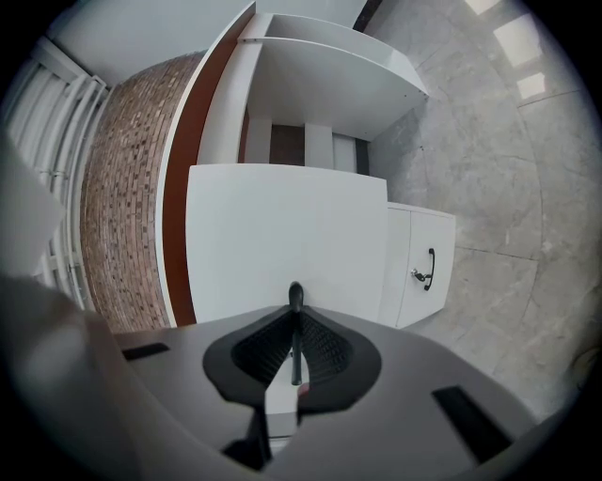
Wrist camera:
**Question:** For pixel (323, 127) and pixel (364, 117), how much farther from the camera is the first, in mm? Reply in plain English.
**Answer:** The depth gap between pixel (364, 117) and the farther pixel (323, 127) is 101 mm.

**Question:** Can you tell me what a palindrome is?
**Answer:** A palindrome is a word or phrase that reads the same forwards and backwards, such as 'level'.

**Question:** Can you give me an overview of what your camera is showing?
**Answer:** My wide-angle view is turned on its side and shows white furniture with panels and open compartments, with my gripper at the bottom edge. There is a grey tiled floor on the right and a brick-patterned surface on the left.

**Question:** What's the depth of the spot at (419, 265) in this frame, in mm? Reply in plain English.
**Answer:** The spot at (419, 265) appears at a camera distance of 300 mm.

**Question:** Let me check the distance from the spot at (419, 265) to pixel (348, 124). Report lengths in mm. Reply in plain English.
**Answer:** Straight-line distance, the spot at (419, 265) to pixel (348, 124): 756 mm.

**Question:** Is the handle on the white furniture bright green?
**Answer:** No, the handle is black.

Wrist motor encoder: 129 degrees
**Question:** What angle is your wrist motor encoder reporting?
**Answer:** My wrist motor encoder reads 129 degrees.

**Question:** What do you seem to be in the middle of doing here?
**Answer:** Approaching white furniture, perhaps to open it

